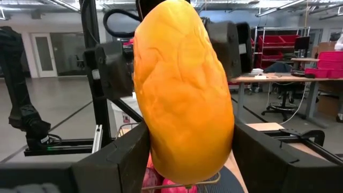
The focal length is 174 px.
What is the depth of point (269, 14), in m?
4.488
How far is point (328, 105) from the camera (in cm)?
282.1
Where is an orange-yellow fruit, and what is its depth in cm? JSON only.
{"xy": [185, 91], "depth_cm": 8.7}
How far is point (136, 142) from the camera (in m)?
0.075
